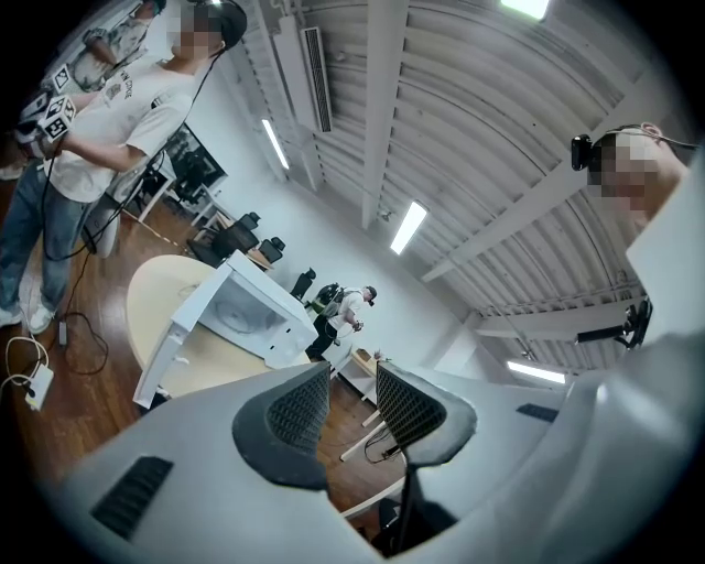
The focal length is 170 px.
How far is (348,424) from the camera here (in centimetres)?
188.9

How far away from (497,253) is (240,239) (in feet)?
11.34

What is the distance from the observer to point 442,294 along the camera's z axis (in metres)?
3.33

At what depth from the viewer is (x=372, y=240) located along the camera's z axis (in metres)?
3.64

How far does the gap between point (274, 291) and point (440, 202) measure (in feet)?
7.61

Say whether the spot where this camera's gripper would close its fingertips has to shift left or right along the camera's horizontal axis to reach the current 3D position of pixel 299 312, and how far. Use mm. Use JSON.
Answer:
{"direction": "left", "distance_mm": 260}

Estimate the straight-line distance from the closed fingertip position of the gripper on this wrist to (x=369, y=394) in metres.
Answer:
3.71

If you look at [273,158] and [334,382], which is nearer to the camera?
[334,382]

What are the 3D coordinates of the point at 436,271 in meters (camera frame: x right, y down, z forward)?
(1.504, -0.162, 2.832)

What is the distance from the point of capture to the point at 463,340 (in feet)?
9.90

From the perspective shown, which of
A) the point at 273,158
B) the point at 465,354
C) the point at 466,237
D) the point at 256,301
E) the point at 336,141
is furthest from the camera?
the point at 273,158

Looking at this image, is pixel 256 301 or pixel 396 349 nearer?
pixel 256 301

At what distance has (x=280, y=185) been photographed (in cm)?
403.1

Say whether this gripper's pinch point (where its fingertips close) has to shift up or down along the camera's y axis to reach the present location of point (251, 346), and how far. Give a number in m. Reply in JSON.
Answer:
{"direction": "down", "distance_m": 0.215}

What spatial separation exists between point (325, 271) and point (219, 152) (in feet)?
12.55

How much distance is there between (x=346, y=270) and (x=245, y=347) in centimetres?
302.1

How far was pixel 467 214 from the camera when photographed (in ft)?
5.96

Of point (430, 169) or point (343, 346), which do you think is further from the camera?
point (343, 346)

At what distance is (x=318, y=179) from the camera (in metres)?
3.64

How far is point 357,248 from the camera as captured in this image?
11.954 feet

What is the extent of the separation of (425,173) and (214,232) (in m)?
2.87

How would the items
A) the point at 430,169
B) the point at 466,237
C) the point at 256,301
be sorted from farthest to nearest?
the point at 466,237, the point at 430,169, the point at 256,301

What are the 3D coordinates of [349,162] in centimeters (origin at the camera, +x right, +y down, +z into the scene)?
(-6.8, -215.1, 266.7)

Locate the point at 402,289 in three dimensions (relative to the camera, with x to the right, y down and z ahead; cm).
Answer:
(104.1, 18.5, 345.4)

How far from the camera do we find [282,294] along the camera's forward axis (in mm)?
752

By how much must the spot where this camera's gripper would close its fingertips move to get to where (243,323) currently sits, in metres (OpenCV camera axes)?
(-0.502, 0.140, 0.553)

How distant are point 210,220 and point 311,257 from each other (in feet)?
6.82
